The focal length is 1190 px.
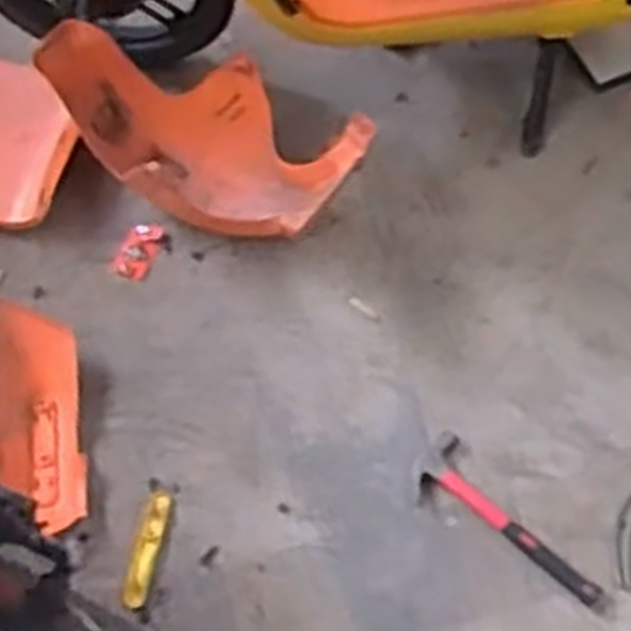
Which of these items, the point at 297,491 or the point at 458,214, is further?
the point at 458,214

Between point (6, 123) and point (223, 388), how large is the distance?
0.461 metres

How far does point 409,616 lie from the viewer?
138.9 centimetres

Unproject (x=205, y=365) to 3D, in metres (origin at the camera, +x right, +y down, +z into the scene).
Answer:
(-0.142, 0.065, 1.546)

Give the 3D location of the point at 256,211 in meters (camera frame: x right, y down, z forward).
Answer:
(-0.079, -0.141, 1.611)

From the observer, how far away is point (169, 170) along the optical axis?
1.656 meters

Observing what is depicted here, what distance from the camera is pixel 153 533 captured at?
56.54 inches

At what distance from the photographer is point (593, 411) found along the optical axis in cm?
150.0

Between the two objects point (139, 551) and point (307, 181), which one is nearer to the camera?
point (139, 551)

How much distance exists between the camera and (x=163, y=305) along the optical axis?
1578mm

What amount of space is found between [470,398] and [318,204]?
0.323 m

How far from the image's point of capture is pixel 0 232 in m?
1.605

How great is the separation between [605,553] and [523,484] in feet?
0.421

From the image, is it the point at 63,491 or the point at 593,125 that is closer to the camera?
the point at 63,491

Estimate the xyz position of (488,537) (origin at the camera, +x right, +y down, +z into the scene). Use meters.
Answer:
(0.209, 0.269, 1.431)

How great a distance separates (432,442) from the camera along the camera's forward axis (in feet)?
4.904

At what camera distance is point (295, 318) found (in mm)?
1576

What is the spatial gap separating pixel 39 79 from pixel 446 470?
74.2cm

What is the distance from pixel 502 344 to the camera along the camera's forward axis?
1.550 meters

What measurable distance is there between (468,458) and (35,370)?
557 mm

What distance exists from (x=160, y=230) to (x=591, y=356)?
59.8cm
